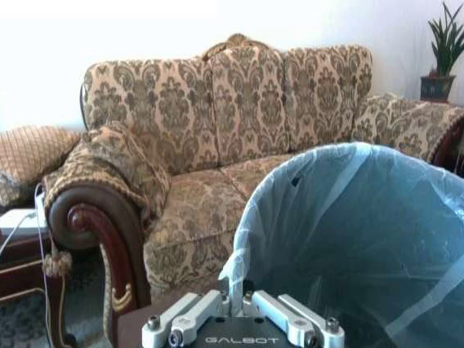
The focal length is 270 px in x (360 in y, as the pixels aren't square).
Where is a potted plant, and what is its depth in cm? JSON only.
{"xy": [449, 49], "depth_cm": 235.1}
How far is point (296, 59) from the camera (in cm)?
186.9
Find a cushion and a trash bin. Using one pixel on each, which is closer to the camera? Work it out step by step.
Cushion: at (12, 155), depth ≈ 124.3 cm
Trash bin: at (363, 269), depth ≈ 26.7 cm
Comparison: 26.7 < 124.3
Closer: trash bin
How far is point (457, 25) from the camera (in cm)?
262.0
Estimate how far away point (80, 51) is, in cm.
166.0
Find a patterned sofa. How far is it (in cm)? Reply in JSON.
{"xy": [225, 131], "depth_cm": 175.0}
